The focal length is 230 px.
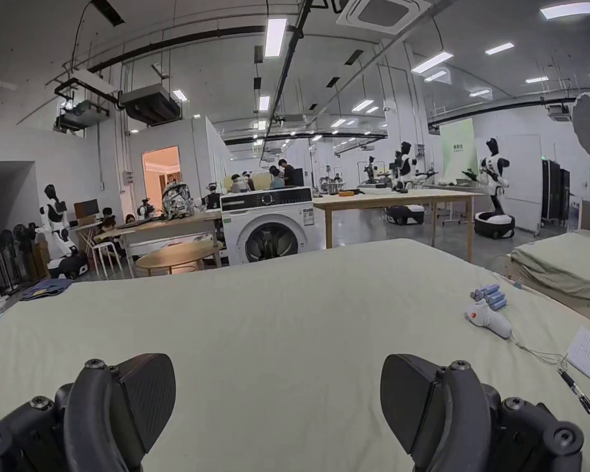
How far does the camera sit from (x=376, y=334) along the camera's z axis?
1.430 ft

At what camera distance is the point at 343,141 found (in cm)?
800.1

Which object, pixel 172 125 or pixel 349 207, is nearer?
pixel 349 207

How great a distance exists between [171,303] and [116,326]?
0.631 ft

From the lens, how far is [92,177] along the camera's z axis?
4261mm

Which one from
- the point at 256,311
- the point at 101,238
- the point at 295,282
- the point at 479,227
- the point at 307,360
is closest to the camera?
the point at 307,360

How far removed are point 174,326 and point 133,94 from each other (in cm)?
563.6

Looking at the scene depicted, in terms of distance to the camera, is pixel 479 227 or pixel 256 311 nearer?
pixel 256 311

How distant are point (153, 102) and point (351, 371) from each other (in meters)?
5.872

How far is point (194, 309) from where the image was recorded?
0.587 metres

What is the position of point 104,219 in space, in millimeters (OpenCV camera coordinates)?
(-3502, -368, 3296)

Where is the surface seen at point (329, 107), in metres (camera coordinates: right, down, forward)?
(1.398, -4.959, 8.051)

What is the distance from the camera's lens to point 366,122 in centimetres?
795.4

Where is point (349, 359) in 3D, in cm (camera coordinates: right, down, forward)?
(10.5, 22.4, 37.9)

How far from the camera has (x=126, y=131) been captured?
4859 mm

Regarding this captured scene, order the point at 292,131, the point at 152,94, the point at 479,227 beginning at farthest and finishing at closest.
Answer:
the point at 292,131, the point at 152,94, the point at 479,227

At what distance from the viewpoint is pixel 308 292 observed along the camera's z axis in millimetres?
655

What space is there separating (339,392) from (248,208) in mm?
1211

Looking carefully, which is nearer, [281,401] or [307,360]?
[281,401]

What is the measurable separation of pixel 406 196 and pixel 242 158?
749.2 centimetres

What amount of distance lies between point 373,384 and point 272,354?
198 mm

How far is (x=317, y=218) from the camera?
5.196ft

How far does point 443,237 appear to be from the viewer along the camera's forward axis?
10.068 ft
